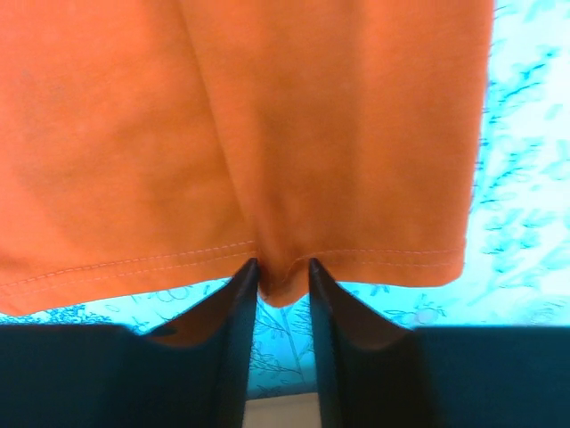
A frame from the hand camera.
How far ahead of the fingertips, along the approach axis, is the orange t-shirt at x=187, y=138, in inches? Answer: about 0.9 inches
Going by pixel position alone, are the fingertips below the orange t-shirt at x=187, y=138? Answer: yes
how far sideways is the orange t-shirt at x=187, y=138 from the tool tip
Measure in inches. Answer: 1.3 inches to the left
